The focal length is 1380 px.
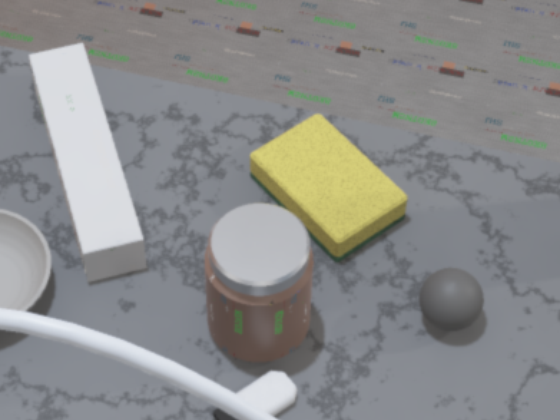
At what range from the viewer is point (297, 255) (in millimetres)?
871

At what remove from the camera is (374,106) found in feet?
7.543

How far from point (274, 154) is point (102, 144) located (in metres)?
0.125

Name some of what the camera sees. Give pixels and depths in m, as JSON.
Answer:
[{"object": "jar", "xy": [258, 281], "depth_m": 0.859}, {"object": "plug", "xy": [264, 394], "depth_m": 0.906}, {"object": "sponge", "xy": [328, 187], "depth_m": 0.991}]

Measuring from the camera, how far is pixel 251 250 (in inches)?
34.36

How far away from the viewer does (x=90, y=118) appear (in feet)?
3.327

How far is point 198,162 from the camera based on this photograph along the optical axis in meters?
1.037

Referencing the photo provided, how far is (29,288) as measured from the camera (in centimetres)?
95.8

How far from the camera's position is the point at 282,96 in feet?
7.578

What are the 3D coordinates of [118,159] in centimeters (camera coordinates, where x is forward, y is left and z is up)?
(99.1, 11.7, 3.6)

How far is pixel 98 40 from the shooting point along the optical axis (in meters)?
2.381

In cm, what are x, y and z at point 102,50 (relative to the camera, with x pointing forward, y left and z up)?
(236.7, 30.6, 27.4)
